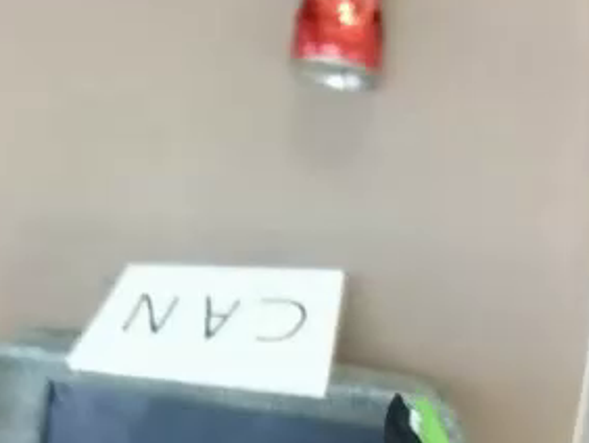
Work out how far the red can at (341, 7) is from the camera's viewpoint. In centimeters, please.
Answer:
42 centimeters, roughly.
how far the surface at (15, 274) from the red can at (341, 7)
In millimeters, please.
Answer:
It comes to 262 millimeters.
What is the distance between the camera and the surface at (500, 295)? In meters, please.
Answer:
Close to 0.44 meters.
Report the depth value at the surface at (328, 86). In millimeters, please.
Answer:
The depth is 458 millimeters.
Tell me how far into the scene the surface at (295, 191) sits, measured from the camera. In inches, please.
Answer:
Around 18 inches.
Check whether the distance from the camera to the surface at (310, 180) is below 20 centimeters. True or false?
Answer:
False.
